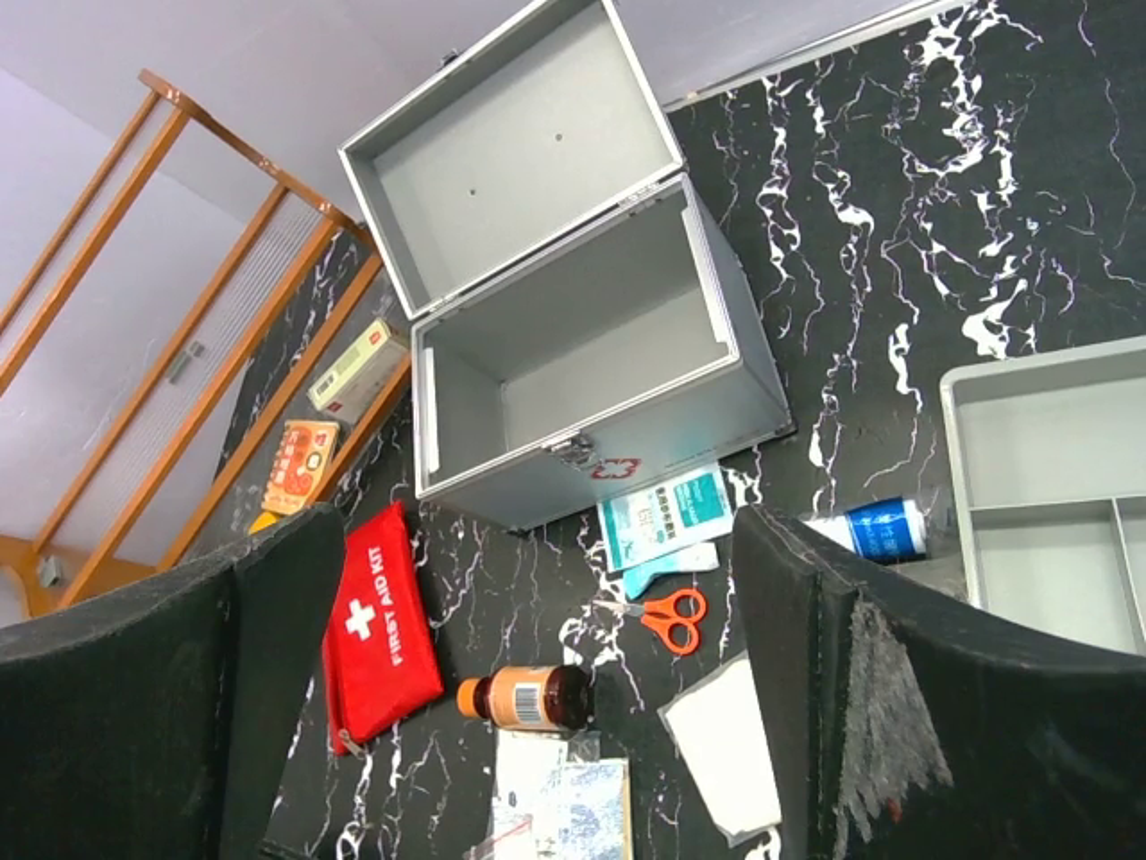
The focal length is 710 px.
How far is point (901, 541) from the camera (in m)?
0.410
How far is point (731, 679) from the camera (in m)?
0.452
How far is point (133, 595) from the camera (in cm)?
9.2
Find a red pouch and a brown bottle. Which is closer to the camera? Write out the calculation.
Red pouch: pixel (380, 663), depth ≈ 60.7 cm
Brown bottle: pixel (520, 697), depth ≈ 49.1 cm
Depths: 49.1 < 60.7
Closer: brown bottle
